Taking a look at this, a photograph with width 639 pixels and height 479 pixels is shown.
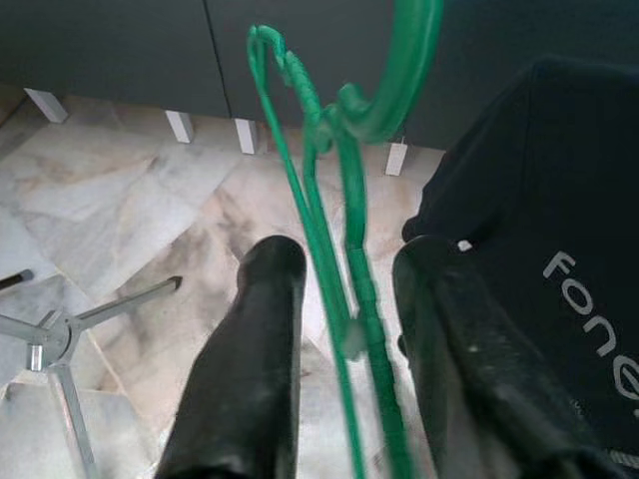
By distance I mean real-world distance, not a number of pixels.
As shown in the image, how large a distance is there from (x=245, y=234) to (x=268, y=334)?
919mm

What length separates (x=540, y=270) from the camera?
0.344m

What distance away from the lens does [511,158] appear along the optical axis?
1.105 ft

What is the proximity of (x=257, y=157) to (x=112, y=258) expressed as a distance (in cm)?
44.8

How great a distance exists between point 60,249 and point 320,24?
2.574 ft

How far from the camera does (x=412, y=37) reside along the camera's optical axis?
0.287ft

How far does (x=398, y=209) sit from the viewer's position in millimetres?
1011

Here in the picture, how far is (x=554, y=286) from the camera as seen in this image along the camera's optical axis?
1.095 ft

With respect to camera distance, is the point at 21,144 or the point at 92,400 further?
the point at 21,144

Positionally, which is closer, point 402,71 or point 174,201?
point 402,71

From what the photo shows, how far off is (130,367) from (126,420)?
100 mm

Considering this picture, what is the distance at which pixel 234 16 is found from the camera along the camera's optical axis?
25.16 inches

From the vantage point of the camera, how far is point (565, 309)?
32.6cm

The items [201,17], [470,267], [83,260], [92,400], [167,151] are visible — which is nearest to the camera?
[470,267]

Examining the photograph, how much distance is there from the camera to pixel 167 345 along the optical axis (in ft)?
2.740

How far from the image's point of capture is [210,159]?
1094 millimetres

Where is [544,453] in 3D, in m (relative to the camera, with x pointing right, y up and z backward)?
(0.040, -0.038, -0.072)

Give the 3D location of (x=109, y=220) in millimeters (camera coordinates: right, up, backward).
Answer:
(-524, 59, -985)

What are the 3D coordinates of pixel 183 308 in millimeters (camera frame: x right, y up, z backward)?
(-302, -143, -876)

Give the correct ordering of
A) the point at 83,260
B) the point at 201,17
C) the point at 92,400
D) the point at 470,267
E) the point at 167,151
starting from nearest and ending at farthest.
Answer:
the point at 470,267 → the point at 201,17 → the point at 92,400 → the point at 83,260 → the point at 167,151

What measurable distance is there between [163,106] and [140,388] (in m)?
0.593

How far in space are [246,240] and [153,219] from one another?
24.3 centimetres

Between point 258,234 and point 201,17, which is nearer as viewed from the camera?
point 201,17
